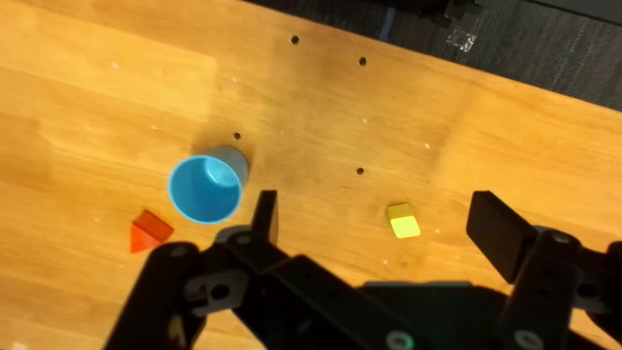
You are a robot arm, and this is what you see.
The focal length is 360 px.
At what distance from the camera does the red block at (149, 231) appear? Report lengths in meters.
0.462 meters, roughly.

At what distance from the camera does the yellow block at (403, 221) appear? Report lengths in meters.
0.443 meters, roughly.

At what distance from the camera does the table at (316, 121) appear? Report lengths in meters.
0.436 meters, roughly.

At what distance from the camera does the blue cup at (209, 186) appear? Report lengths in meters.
0.454 meters, roughly.

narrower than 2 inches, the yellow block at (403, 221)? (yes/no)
yes

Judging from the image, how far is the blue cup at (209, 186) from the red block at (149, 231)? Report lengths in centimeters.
Close to 9.9 centimeters.

